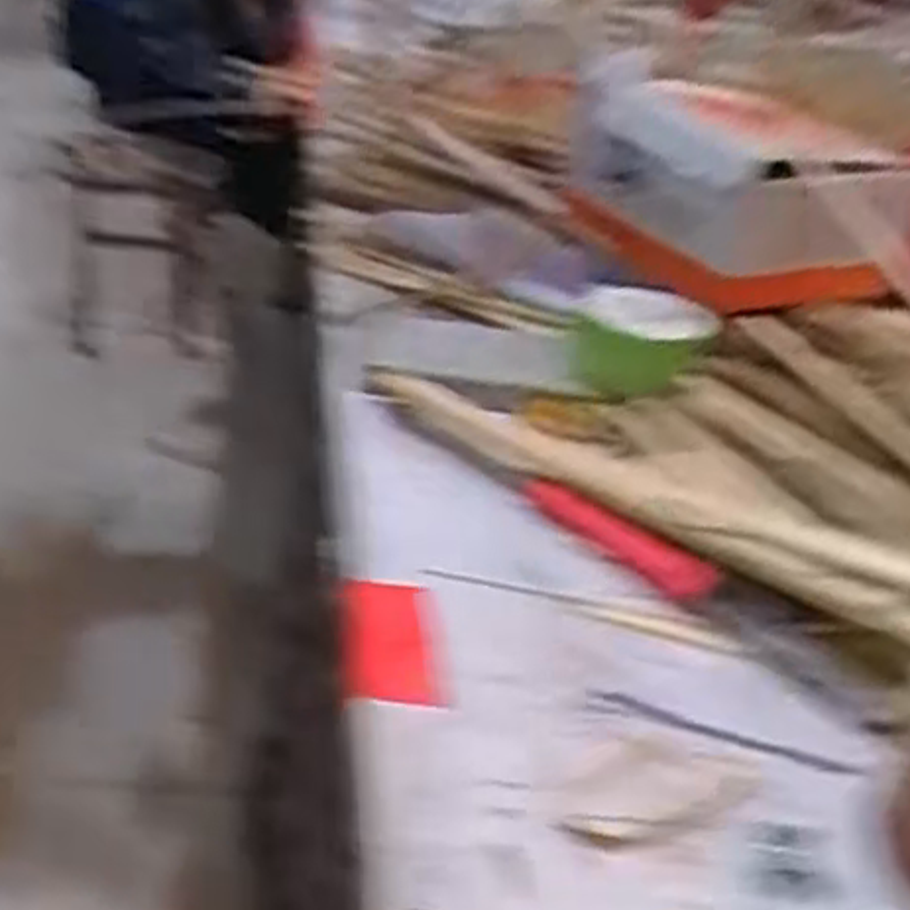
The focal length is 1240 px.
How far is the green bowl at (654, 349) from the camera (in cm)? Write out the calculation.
Opposite edges: (572, 329), (720, 329)
True span ≈ 12.0 cm
Span in the image = 720 − 572 = 148 px
Depth = focal length × true span / span in the image = 1240 × 12.0 / 148 = 100.5 cm
